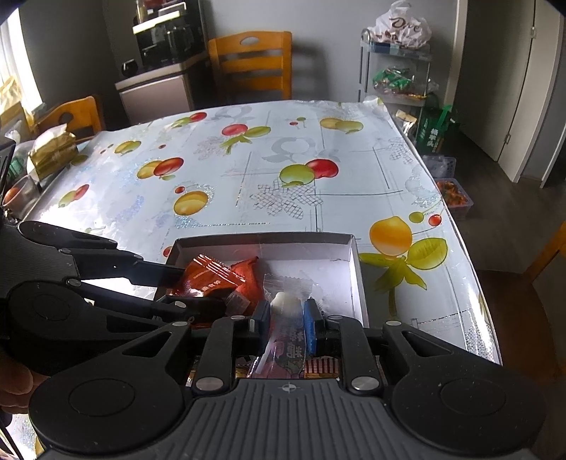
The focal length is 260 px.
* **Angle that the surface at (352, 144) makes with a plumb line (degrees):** 90°
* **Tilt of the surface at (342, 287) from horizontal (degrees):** 1°
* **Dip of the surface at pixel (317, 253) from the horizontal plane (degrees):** 71°
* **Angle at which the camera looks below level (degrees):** 48°
